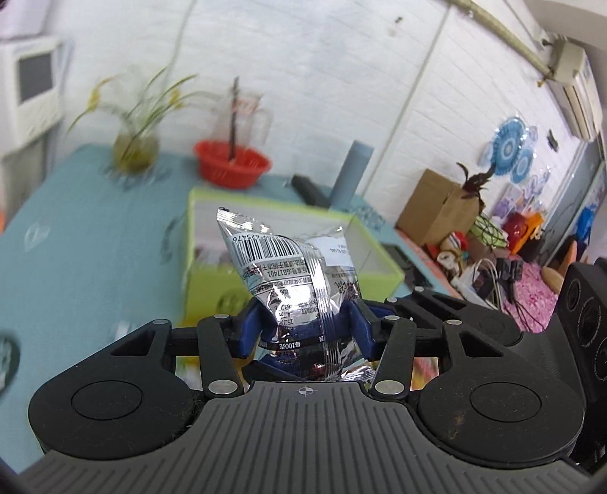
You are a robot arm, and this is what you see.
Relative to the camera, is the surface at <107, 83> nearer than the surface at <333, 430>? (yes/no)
no

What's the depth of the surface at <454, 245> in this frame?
935 mm

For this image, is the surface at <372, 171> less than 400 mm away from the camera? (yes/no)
no

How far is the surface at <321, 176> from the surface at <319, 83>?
281 mm

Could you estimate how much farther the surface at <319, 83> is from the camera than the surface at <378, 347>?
567 mm

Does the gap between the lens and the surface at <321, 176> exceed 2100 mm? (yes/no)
no

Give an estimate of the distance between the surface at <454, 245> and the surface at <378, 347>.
977 mm

